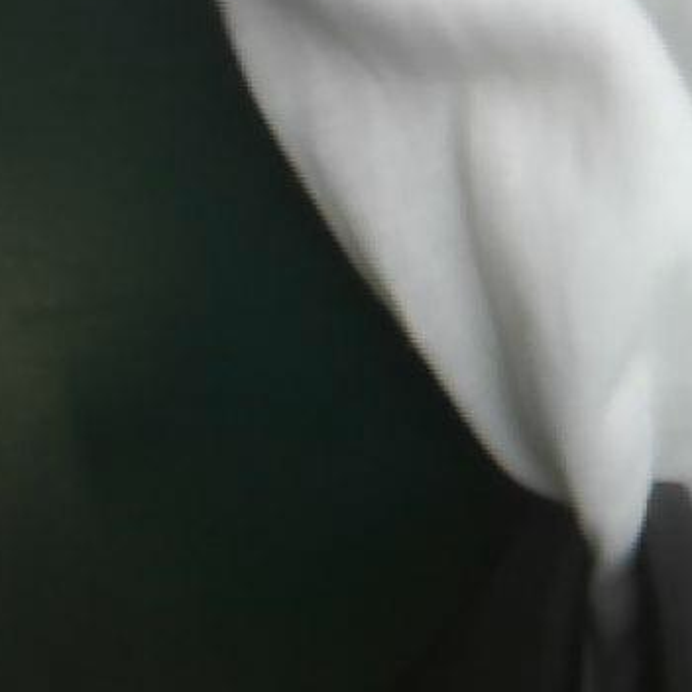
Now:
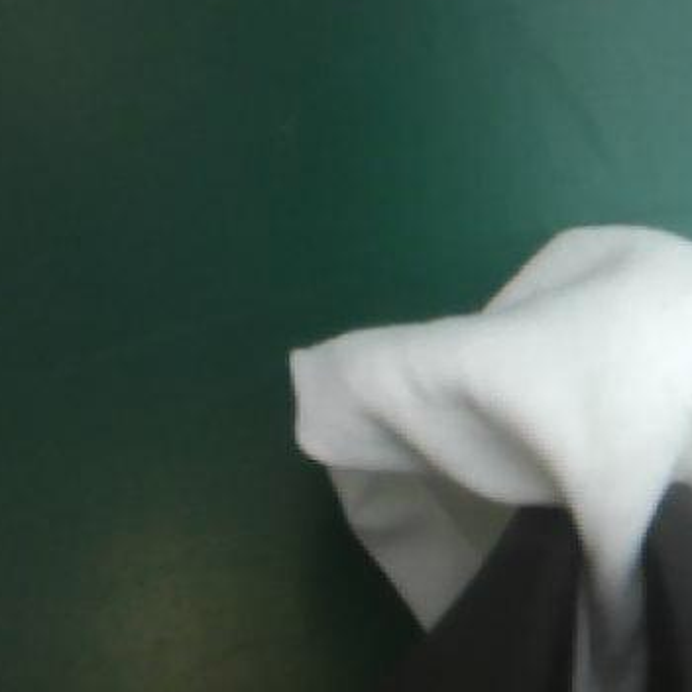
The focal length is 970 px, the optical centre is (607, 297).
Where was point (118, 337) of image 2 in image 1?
out of view
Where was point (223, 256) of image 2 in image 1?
out of view
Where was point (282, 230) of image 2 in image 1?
out of view
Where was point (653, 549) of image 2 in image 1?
on the gripper
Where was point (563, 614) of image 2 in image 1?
on the gripper
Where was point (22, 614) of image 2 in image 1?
out of view
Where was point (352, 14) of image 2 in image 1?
out of view
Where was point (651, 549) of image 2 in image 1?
on the gripper
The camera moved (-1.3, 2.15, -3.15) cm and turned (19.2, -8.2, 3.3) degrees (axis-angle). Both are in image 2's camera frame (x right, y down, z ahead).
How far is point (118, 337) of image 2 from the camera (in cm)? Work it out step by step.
Match in image 1: out of view, so can't triangulate
Depth ≈ 14.3 cm
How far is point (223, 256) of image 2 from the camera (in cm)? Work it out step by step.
Match in image 1: out of view, so can't triangulate
Depth ≈ 14.4 cm
